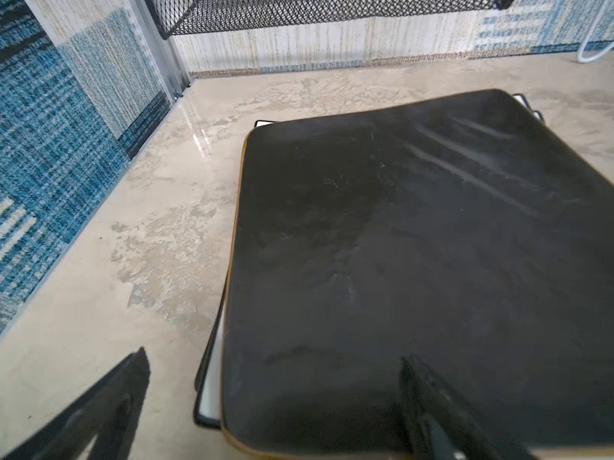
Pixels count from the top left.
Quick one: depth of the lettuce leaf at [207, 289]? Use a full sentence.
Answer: This image doesn't seem to have a lettuce leaf in it.
What is the Euclidean distance between the surface at [449, 22] and the surface at [396, 347]? Use a full sentence.
Answer: Measured point to point, the surface at [449, 22] and the surface at [396, 347] are 397 mm apart.
How far off is the surface at [520, 363] from whoever took this picture? Use a full sentence.
Answer: The surface at [520, 363] is at a depth of 109 mm.
Less than 80 mm from the camera: is that where the black square plate at [416, 258] is? (yes/no)
Answer: no
